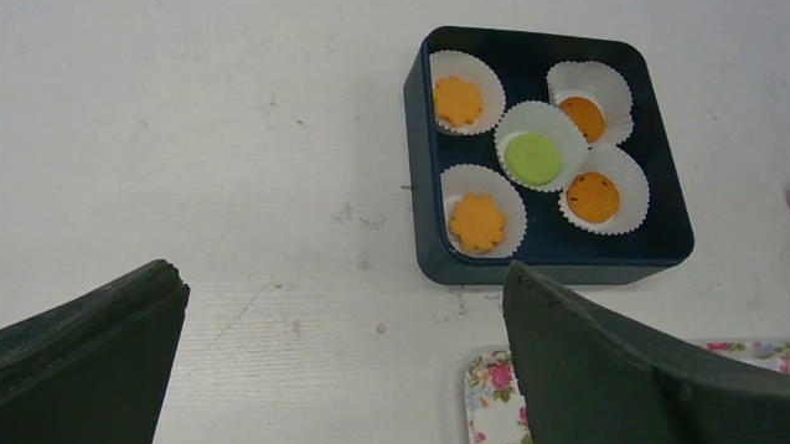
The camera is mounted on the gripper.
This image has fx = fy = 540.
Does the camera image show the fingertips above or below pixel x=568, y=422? above
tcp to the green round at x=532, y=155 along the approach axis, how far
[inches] approximately 8.9 in
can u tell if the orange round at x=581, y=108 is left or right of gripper right
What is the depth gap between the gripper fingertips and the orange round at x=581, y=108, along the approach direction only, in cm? approximately 27.5 cm
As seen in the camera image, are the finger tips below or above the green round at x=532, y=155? below
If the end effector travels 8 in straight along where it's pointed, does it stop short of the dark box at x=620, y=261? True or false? false
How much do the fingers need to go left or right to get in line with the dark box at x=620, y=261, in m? right 0.179 m
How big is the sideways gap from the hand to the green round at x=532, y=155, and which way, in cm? right 14.3 cm
